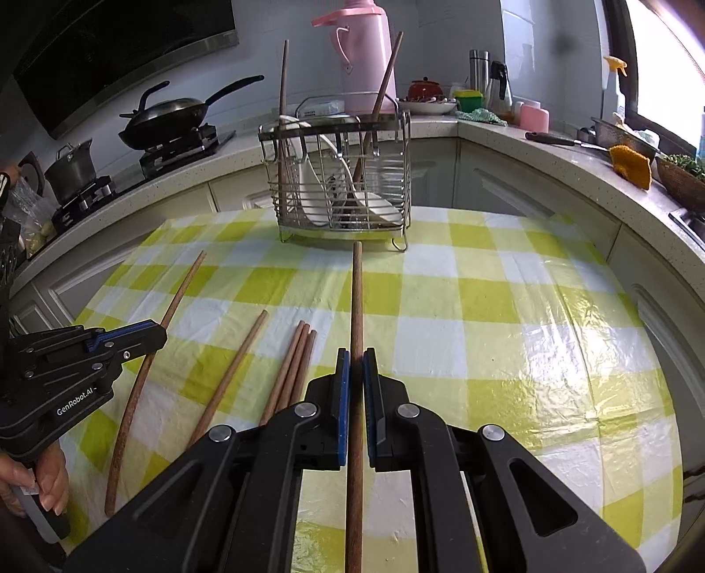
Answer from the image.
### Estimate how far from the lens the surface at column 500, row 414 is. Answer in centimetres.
15.6

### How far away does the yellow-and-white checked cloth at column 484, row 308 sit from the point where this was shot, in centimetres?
23.0

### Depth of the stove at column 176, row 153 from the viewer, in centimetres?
56.8

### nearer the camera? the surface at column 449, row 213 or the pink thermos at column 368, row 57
surface at column 449, row 213

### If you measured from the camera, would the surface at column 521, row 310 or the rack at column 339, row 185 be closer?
surface at column 521, row 310

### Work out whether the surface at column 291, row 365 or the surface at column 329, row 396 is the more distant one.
surface at column 291, row 365

